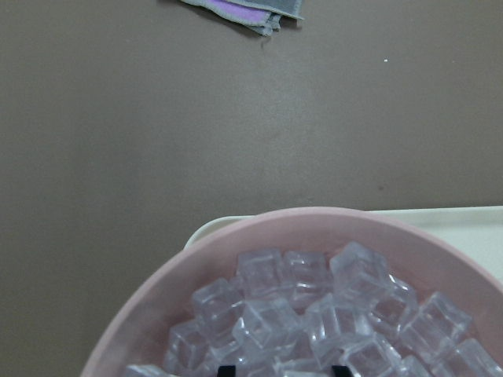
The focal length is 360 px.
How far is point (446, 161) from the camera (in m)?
0.290
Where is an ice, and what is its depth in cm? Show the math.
Location: (441, 323)
Opposite edges: (415, 353), (455, 305)
Apparent span = √((455 - 415)² + (353 - 305)²) = 62 px
Actual span ≈ 2.9 cm
Depth = focal length · actual span / apparent span = 360 · 2.9 / 62 = 16.8 cm
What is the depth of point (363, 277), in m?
0.175
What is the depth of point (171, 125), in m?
0.288
